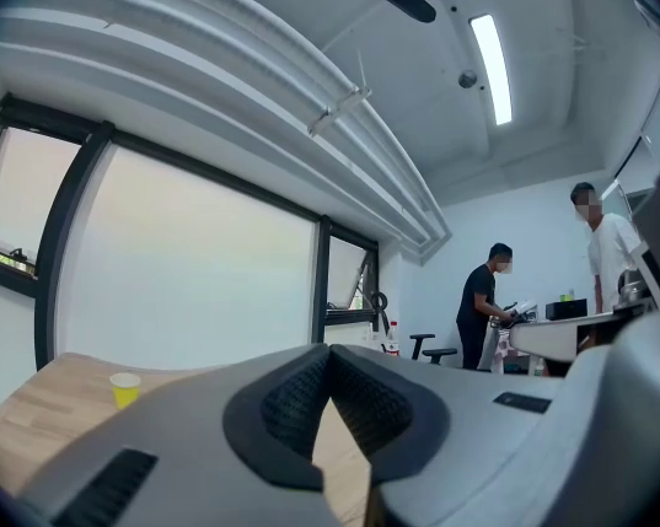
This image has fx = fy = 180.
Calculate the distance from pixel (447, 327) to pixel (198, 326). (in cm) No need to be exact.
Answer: 275 cm
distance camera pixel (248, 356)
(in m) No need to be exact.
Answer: 1.03 m
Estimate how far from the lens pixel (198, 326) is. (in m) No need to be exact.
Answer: 0.85 m
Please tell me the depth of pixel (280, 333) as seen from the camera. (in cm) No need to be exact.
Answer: 122 cm
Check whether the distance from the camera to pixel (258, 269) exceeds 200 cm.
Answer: no
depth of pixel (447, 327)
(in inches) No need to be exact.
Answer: 89 in
